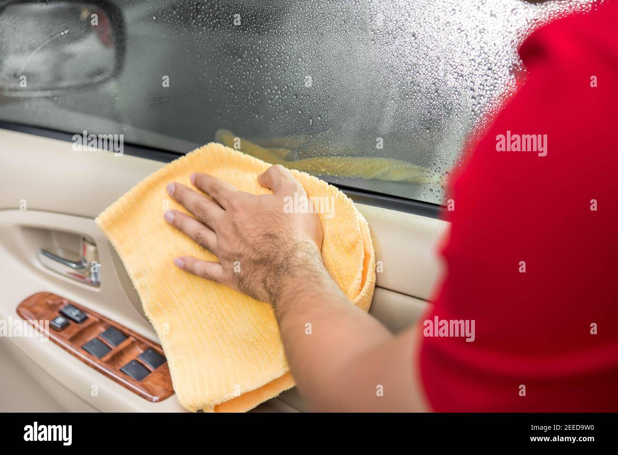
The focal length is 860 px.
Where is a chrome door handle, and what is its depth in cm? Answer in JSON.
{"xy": [73, 267], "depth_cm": 102.1}
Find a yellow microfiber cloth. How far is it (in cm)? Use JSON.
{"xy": [211, 311], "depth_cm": 84.2}
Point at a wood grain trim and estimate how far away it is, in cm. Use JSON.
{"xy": [92, 331], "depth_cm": 97.1}
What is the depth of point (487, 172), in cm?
54.3
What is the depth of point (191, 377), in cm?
83.2
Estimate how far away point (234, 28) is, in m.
0.896
